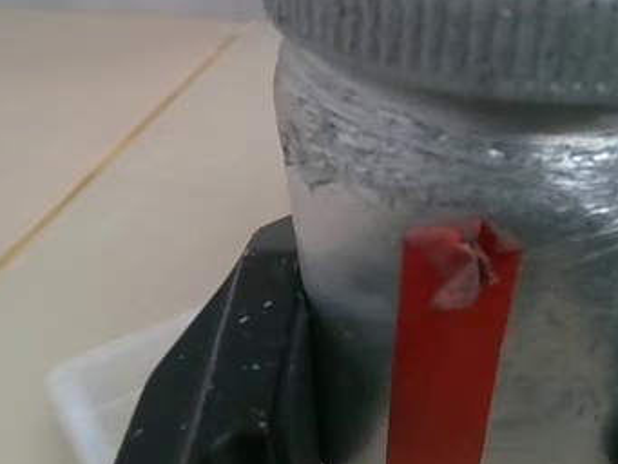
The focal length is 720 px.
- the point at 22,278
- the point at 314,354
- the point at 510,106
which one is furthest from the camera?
the point at 22,278

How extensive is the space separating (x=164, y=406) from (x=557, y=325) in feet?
0.113

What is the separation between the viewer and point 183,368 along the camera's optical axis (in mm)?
67

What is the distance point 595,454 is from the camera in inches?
2.79

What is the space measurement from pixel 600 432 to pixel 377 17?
0.046 metres

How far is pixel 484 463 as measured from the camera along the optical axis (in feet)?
0.225

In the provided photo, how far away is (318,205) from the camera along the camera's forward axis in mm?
64

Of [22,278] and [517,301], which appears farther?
[22,278]

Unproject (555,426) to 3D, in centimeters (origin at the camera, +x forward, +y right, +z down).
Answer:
(6.6, 2.3, 1.8)

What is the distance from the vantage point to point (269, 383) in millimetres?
63

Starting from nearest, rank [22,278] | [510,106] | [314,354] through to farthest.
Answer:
[510,106]
[314,354]
[22,278]

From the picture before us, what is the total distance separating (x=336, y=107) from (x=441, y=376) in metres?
0.025

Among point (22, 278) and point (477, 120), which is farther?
point (22, 278)

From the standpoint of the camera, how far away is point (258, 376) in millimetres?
64

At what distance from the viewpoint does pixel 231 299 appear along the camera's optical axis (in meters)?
0.073

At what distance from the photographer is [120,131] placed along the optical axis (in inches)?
19.31

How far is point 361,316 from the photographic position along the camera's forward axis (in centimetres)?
6.6

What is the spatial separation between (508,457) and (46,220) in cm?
37.0

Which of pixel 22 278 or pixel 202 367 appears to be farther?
pixel 22 278

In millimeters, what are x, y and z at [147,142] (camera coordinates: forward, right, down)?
(474, -103, -59)

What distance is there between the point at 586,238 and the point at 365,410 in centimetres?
2.9

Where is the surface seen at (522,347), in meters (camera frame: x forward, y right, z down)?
(0.060, 0.018, 0.010)
